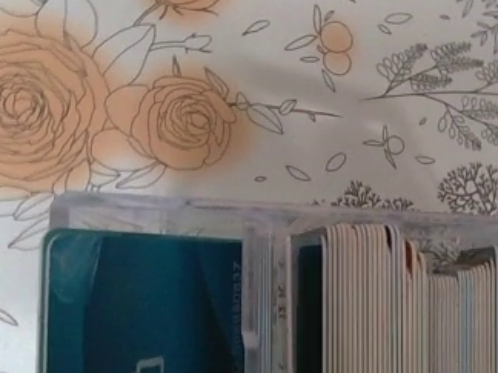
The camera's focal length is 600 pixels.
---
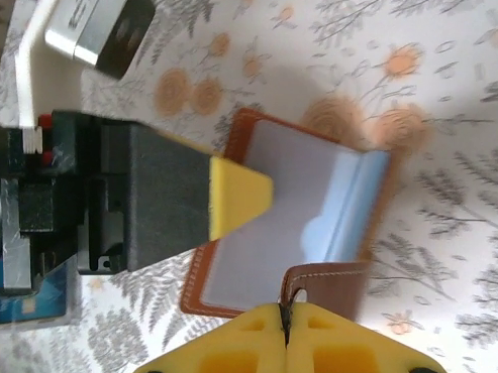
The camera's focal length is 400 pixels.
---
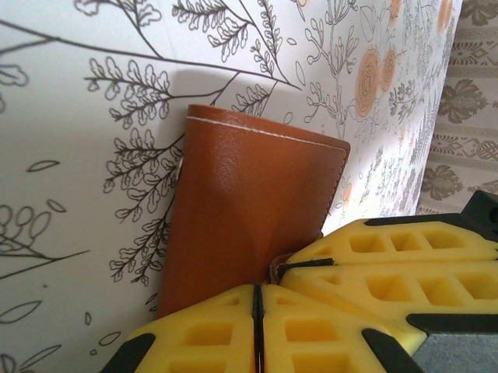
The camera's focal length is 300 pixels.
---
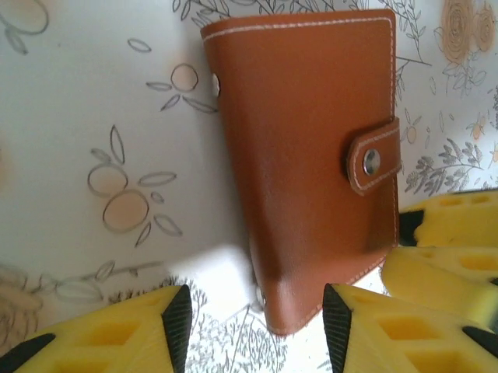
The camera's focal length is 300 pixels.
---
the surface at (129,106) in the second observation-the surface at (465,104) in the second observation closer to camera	the surface at (465,104) in the second observation
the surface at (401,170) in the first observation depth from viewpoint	18.2 cm
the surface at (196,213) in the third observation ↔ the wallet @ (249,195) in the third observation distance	1.6 cm
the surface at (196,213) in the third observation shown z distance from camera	7.5 cm
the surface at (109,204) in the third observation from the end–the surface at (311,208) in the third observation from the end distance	9.5 cm
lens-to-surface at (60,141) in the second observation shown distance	14.9 cm
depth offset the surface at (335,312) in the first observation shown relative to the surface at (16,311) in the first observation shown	-3.8 cm
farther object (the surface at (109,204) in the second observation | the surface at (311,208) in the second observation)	the surface at (311,208) in the second observation
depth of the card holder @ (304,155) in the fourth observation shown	9.9 cm
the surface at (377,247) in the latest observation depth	13.4 cm
